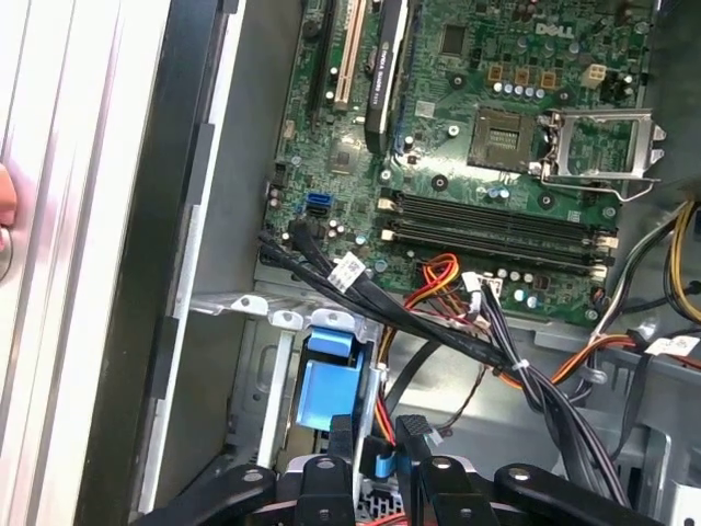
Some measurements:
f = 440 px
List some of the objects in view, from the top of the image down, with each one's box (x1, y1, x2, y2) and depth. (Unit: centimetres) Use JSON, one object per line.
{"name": "green motherboard", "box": [265, 0, 653, 325], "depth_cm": 31.3}
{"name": "metal CPU socket bracket", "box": [529, 108, 666, 202], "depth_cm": 30.0}
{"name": "black cable bundle", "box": [260, 221, 630, 506], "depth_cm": 21.3}
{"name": "black cable bundle", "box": [621, 281, 701, 315], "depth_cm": 30.1}
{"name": "blue plastic latch", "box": [307, 328, 354, 358], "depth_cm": 16.9}
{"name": "black cable bundle", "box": [384, 341, 440, 414], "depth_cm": 28.4}
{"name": "black cable bundle", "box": [611, 354, 654, 460], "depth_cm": 22.8}
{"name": "blue plastic latch", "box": [296, 355, 363, 432], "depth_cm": 17.3}

